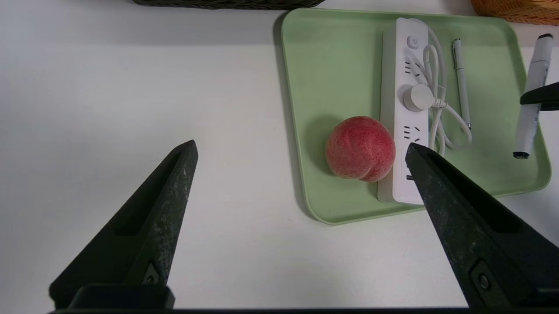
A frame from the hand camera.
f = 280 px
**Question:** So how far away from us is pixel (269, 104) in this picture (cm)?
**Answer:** 33.1 centimetres

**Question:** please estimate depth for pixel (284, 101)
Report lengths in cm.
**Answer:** 33.6 centimetres

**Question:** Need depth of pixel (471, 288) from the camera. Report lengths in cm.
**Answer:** 8.2 centimetres

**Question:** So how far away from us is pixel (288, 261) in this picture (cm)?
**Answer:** 30.6 centimetres

